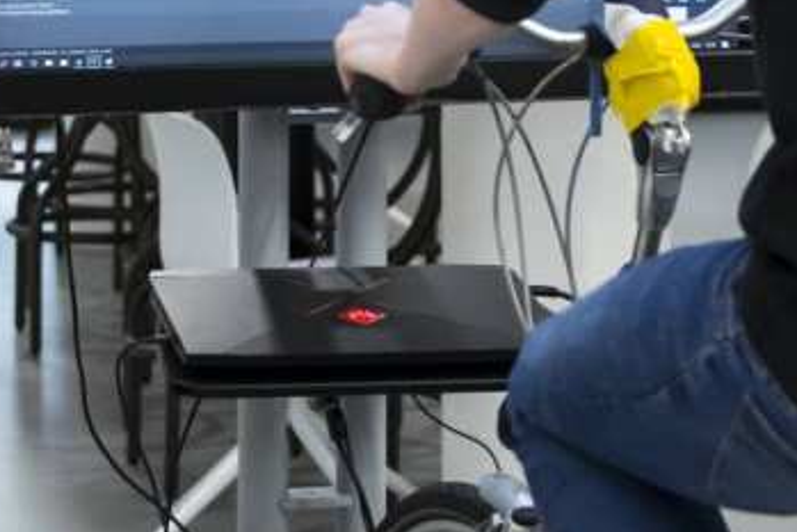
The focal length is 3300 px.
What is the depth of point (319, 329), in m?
3.338
